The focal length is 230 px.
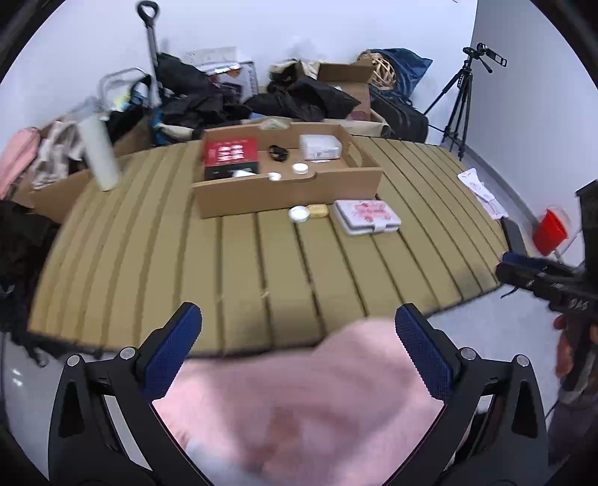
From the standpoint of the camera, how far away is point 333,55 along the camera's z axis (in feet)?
2.651

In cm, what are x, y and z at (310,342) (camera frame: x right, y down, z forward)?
(1.4, 11.7, 24.0)

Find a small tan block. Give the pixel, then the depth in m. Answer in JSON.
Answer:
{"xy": [318, 210], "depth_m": 0.364}

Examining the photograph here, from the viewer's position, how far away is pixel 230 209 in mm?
347

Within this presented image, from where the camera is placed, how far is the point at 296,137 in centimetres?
48.4

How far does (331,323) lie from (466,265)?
10.87 inches

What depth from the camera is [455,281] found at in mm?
304

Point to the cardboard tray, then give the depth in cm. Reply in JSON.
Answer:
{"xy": [284, 191], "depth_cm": 34.5}

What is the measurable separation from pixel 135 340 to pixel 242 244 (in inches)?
7.96

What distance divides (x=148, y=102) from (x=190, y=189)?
2.272ft

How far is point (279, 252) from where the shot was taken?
320 mm

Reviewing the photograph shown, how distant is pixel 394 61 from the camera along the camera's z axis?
739 millimetres

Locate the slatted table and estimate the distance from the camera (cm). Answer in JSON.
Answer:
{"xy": [150, 262], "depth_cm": 28.8}

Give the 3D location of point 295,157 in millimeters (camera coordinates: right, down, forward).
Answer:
(-4, -173, 479)

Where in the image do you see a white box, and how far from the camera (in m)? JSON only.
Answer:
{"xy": [320, 147], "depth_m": 0.459}

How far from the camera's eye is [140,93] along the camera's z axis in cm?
63.5

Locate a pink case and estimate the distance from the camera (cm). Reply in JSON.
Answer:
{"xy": [367, 216], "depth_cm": 35.3}

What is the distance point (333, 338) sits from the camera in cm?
21.8

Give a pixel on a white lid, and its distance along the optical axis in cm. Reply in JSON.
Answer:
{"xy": [298, 214], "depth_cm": 35.7}

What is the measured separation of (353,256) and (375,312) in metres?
0.090

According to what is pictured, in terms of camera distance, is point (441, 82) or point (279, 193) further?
point (441, 82)

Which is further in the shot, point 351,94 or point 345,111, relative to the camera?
point 351,94

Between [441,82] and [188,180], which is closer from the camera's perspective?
[188,180]
